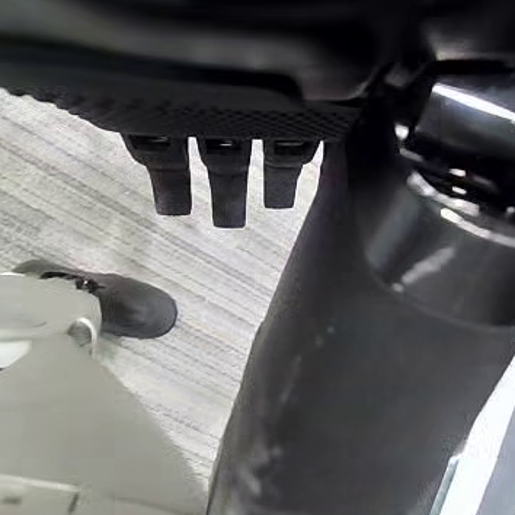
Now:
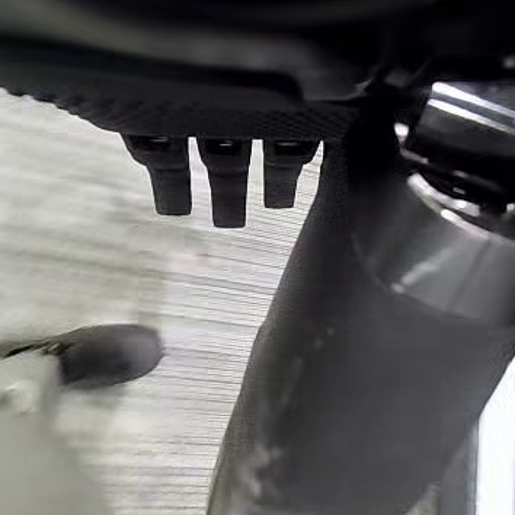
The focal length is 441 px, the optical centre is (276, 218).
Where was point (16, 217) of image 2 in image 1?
[86, 151]
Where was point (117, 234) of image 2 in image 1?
hidden
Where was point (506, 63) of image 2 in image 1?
on the gripper
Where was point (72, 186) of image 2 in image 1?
hidden
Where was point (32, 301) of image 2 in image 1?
[74, 233]
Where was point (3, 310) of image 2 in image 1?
[46, 232]
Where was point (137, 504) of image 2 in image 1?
hidden
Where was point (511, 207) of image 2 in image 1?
on the gripper
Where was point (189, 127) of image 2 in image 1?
on the gripper
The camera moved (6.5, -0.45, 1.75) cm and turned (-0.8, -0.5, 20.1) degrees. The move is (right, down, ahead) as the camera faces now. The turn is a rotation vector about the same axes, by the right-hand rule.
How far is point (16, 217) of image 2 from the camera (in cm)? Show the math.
In image 1: (86, 151)
Lens distortion: small
Corrected for the turn = (86, 151) rotated by (0.8, 0.5, -20.1) degrees = (78, 214)
Shift in x = 78 - 16 = 62 px
Pixels from centre = 78 - 276 = -198 px
Depth = (focal length * move right - pixels from centre * move ahead) / shift = (441 * 6.5 - (-198) * 1.75) / 62 = (2866.5 - (-346.5)) / 62 = 3213 / 62 = 51.8 cm
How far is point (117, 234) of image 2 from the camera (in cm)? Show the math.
In image 1: hidden, so can't triangulate
Estimated depth: about 56.2 cm
